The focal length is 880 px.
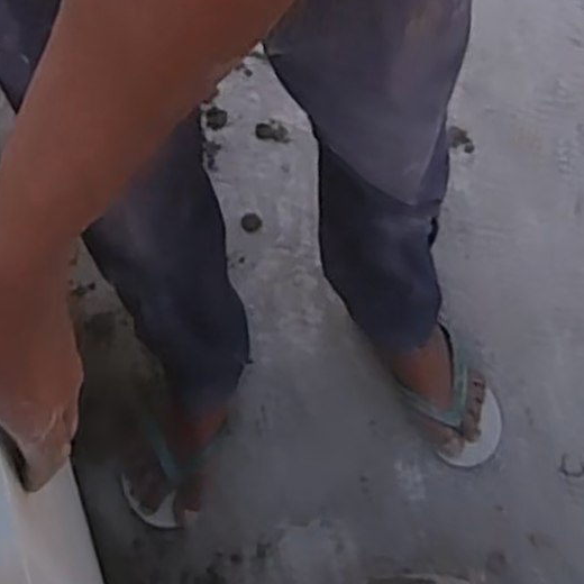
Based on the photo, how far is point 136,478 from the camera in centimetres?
102.1

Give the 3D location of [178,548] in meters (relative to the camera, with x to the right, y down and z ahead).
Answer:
(-0.134, 0.302, 1.017)

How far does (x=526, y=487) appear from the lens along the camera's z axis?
1.076 metres

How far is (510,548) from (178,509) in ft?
1.292

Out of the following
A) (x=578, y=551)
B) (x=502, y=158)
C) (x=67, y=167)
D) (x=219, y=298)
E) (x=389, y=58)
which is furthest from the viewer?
(x=502, y=158)

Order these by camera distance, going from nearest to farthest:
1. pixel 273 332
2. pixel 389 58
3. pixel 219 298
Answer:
pixel 389 58 < pixel 219 298 < pixel 273 332

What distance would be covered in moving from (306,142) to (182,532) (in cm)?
59.4

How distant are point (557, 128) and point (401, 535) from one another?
665mm

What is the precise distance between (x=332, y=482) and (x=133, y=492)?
0.242 metres

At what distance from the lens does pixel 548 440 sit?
3.639 ft

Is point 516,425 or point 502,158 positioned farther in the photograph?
point 502,158

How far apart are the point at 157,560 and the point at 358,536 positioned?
238 mm

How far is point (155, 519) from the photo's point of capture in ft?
3.337

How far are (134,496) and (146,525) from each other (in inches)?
1.44

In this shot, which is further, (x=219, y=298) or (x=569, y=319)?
(x=569, y=319)

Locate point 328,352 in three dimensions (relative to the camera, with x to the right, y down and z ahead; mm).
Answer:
(48, 79, 1152)

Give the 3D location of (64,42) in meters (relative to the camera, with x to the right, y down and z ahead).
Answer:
(-0.085, -0.093, 0.326)

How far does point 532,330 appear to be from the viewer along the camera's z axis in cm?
119.1

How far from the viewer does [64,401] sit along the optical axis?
429mm

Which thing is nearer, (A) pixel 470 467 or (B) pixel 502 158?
(A) pixel 470 467

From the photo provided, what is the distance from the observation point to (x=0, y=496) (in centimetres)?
43.4

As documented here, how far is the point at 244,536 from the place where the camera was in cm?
103.4

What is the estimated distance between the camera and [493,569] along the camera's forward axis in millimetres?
1015
